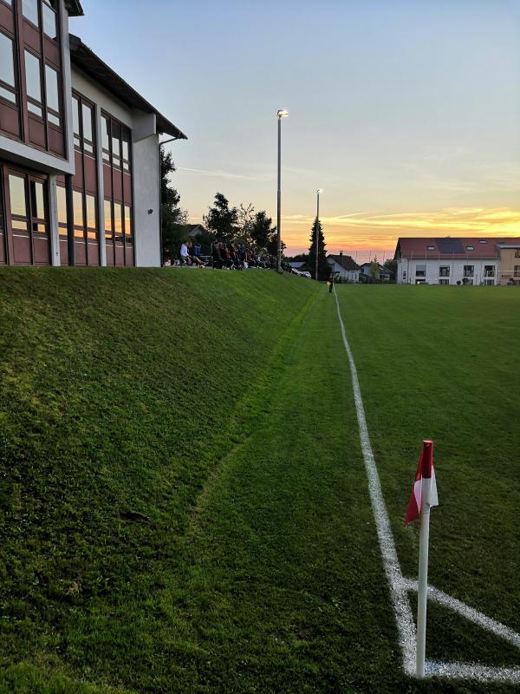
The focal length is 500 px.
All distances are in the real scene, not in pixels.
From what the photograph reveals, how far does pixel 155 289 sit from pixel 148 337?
404 cm

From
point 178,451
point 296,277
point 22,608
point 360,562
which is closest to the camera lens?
point 22,608

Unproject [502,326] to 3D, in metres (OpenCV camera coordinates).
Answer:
(11.35, -0.95, 23.28)

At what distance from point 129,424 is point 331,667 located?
431 cm

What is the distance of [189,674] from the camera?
11.1ft

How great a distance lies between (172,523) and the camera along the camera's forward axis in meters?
5.31

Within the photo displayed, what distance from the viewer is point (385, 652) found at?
3.64 m

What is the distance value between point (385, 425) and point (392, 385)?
2991 millimetres

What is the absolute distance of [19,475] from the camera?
5.03 metres

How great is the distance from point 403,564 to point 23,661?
3262 mm

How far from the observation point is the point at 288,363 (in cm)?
1430

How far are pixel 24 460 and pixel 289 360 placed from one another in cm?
1001

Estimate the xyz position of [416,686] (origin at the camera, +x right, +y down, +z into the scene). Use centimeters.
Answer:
(105, 228, 334)

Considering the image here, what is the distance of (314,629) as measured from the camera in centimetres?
385

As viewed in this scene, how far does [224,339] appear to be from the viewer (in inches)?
532

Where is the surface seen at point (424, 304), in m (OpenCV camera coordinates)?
(12.08, -3.09, 36.53)

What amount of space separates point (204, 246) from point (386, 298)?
4354cm

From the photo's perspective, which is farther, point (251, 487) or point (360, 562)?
point (251, 487)

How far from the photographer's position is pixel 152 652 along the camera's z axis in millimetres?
3555

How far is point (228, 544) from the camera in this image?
197 inches

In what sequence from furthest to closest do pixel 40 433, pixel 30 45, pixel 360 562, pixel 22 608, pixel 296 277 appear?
pixel 296 277 → pixel 30 45 → pixel 40 433 → pixel 360 562 → pixel 22 608

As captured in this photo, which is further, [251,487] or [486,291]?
[486,291]

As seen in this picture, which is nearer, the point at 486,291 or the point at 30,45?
the point at 30,45
